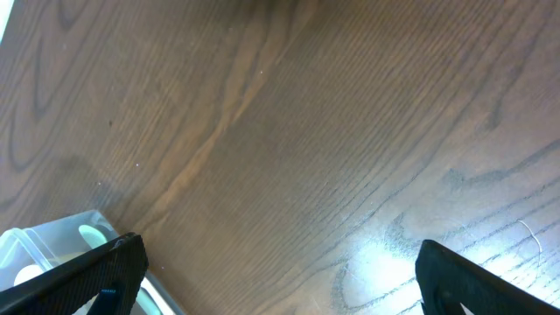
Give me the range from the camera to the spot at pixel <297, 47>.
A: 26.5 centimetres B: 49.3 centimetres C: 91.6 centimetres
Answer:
A: 26.5 centimetres
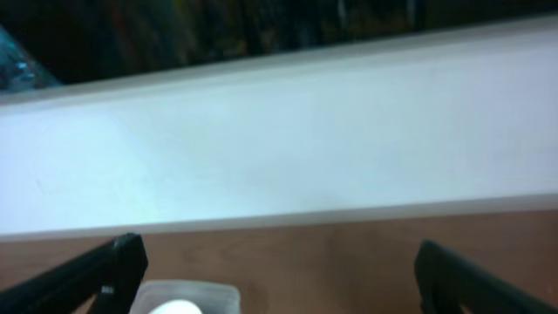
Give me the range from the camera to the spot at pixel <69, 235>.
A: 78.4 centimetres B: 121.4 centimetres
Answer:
A: 78.4 centimetres
